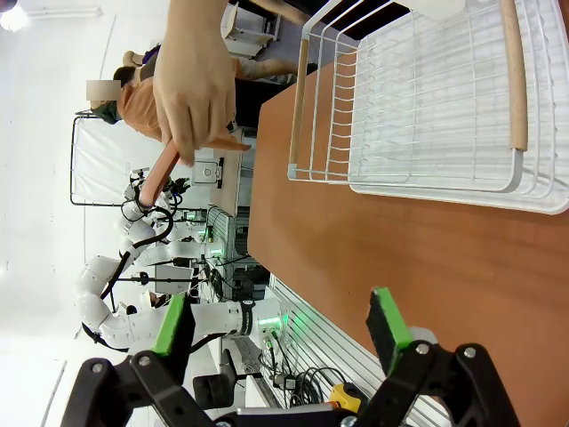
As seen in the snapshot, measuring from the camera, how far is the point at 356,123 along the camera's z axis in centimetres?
62.5

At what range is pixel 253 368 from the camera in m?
1.34

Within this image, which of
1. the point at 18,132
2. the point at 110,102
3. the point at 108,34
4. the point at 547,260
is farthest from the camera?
the point at 108,34

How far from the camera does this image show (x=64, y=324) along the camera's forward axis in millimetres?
4085

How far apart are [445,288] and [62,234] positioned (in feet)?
16.69

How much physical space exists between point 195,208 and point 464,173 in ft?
9.44

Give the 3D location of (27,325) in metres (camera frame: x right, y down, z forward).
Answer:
(-4.247, 1.734, 3.853)

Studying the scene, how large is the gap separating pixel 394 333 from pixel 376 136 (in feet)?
1.67

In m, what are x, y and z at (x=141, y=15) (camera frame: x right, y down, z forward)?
(-2.366, -3.369, 4.178)

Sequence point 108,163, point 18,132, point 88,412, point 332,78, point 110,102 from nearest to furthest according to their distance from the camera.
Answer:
point 88,412 < point 332,78 < point 110,102 < point 108,163 < point 18,132

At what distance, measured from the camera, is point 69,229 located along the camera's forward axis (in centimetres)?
406.8

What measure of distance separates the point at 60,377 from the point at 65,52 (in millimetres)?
4877

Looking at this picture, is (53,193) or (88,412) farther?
(53,193)

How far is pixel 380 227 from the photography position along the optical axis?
54.5 centimetres

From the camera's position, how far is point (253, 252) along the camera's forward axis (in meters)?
1.21

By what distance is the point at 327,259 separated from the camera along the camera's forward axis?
0.71m

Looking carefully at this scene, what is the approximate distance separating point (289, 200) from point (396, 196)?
45.8cm

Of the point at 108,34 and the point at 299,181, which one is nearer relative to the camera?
the point at 299,181

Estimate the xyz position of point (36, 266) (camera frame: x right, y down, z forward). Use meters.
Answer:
(-3.845, 0.720, 3.869)

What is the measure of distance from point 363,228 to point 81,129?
3182 millimetres

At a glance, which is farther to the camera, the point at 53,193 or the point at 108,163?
the point at 53,193

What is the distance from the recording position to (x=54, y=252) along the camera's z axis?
398.8cm

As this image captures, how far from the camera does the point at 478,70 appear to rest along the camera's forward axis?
0.35 m
